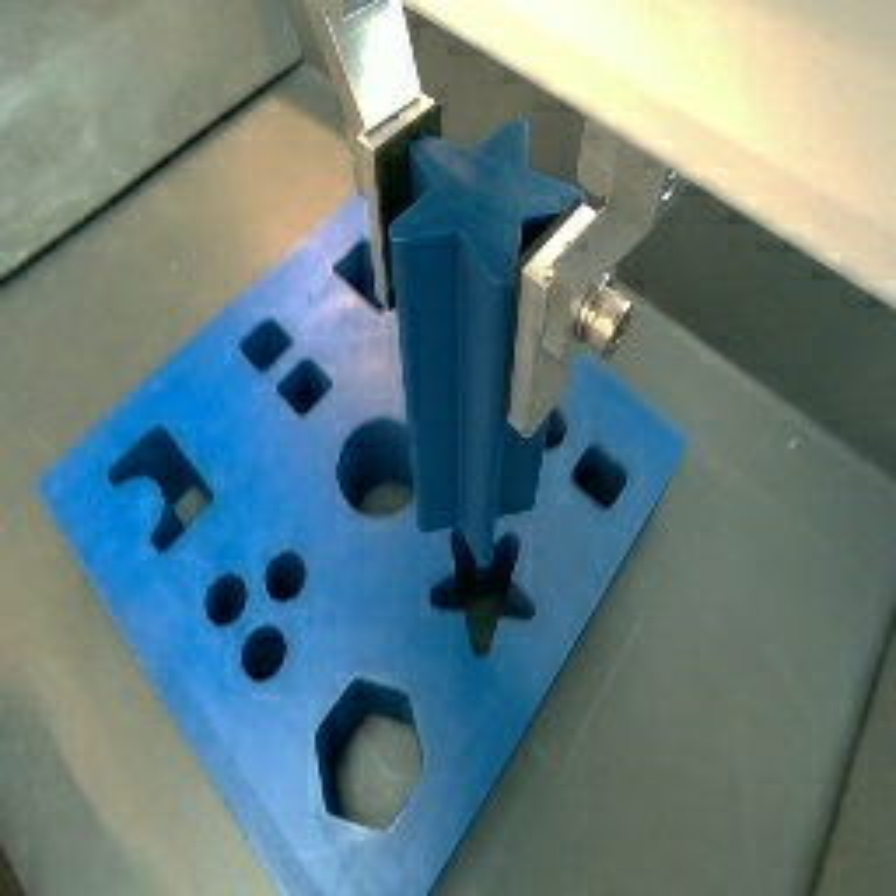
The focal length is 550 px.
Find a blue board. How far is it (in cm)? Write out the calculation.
Location: (232, 519)
Edges: (187, 347), (530, 716)
Apparent span = sqrt((530 - 187)**2 + (716 - 347)**2) = 504 px
Physical span ~ 22.7 cm
Depth = focal length * physical span / apparent span = 550 * 22.7 / 504 = 24.8 cm
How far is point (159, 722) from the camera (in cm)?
26.6
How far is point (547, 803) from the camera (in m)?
0.252
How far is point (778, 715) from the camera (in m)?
0.267
